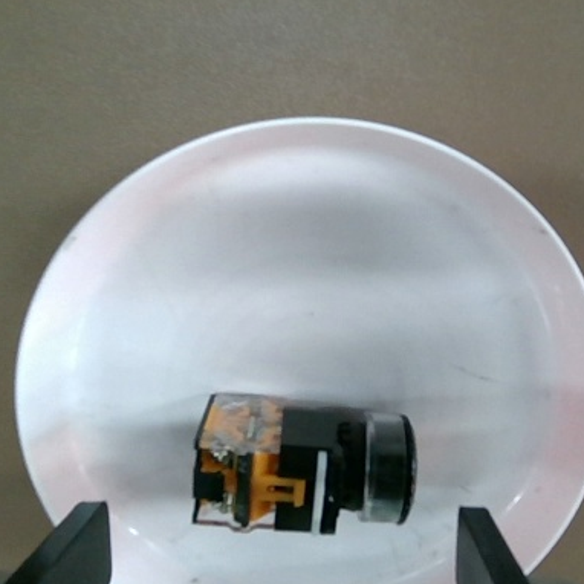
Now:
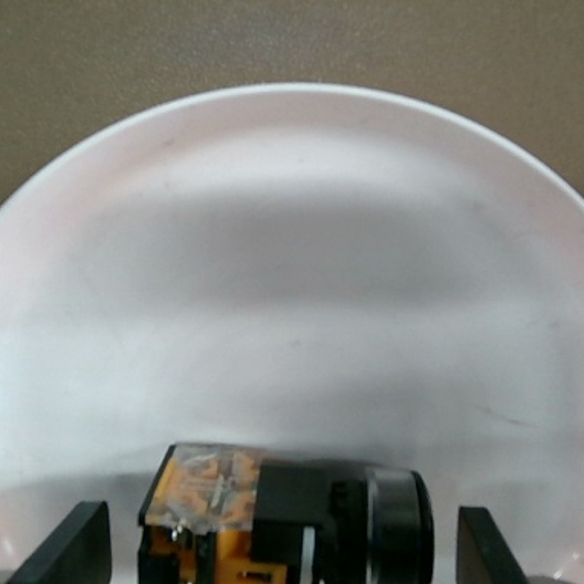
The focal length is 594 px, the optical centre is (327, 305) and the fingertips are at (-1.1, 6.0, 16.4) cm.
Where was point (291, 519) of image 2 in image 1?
[308, 445]
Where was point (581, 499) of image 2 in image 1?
[535, 440]
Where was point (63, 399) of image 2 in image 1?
[127, 358]
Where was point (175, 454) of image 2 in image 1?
[215, 401]
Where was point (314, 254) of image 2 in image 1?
[325, 244]
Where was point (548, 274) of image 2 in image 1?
[507, 261]
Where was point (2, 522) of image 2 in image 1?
[79, 454]
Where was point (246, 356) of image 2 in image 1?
[272, 324]
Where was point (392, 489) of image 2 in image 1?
[385, 428]
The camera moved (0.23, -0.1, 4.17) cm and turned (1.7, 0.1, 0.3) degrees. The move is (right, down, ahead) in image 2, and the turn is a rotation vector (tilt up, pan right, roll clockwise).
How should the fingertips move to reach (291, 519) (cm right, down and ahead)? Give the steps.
In image 1: (308, 445)
Lens distortion: small
Without the rotation = (308, 445) rotated by (-1.7, -0.1, -0.3) degrees = (308, 464)
Shift in y = 464 − 519 = -55 px
Pixels from centre = 464 − 305 = 159 px
Depth = (focal length × move down − pixels from centre × move ahead) ÷ shift = (594 × (-0.1) − 159 × 4.17) ÷ (-55) = (-59.4 − 663.03) ÷ (-55) = -722.43 ÷ (-55) = 13.1 cm
Right of the camera = (x − centre x) × depth ÷ focal length = (291 − 327) × 13.1 ÷ 594 = -0.8 cm
Down from the camera = (y − centre y) × depth ÷ focal length = (519 − 305) × 13.1 ÷ 594 = 4.7 cm
From the fingertips = (right, down, depth) − fingertips = (-0.8, 4.7, 13.1) − (-1.1, 6.0, 16.4) = (0.3, -1.3, -3.3) cm
Between the fingers? maybe
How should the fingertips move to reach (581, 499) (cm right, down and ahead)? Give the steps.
In image 1: (535, 440)
Lens distortion: small
Without the rotation = (535, 440) rotated by (-1.7, -0.1, -0.3) degrees = (536, 457)
Shift in x = 536 − 581 = -45 px
Pixels from centre = 536 − 327 = 209 px
Depth = (focal length × move right − pixels from centre × move ahead) ÷ shift = (594 × 0.23 − 209 × 4.17) ÷ (-45) = (136.62 − 871.53) ÷ (-45) = -734.91 ÷ (-45) = 16.3 cm
Right of the camera = (x − centre x) × depth ÷ focal length = (581 − 327) × 16.3 ÷ 594 = 7.0 cm
Down from the camera = (y − centre y) × depth ÷ focal length = (499 − 305) × 16.3 ÷ 594 = 5.3 cm
From the fingertips = (right, down, depth) − fingertips = (7.0, 5.3, 16.3) − (-1.1, 6.0, 16.4) = (8.1, -0.7, -0.1) cm
Between the fingers? no
